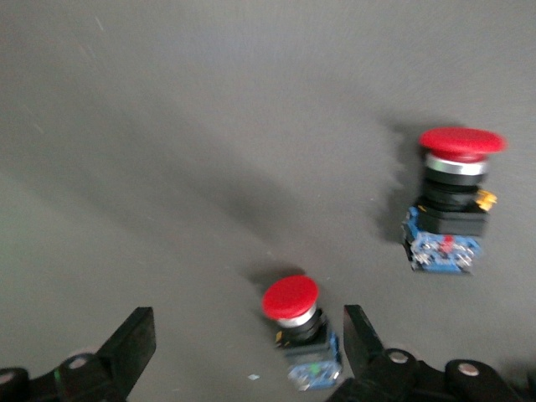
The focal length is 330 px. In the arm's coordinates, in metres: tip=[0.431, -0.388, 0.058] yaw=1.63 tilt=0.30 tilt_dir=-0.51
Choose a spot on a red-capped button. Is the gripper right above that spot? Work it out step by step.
Red-capped button: pixel (293, 295)
Going straight down, the gripper lands at: (271, 260)
Offset right in the image: about 0.017 m
Offset up in the image: about -0.010 m
Image right, in the arm's axes = (cos(yaw), sin(yaw)) = (cos(1.63), sin(1.63)) = (-0.059, 0.998)
Image up, in the arm's axes = (-sin(yaw), cos(yaw)) = (-0.998, -0.059)
Move = offset right * image right + offset up * image up = 0.017 * (-0.059, 0.998) + (-0.010) * (-0.998, -0.059) = (0.009, 0.018) m
Target = tip + move = (0.431, -0.388) + (0.009, 0.018) = (0.440, -0.370) m
Length of the move = sqrt(0.009^2 + 0.018^2) = 0.02012 m
Lined up (within 0.02 m)? 0.02012 >= 0.02, so no
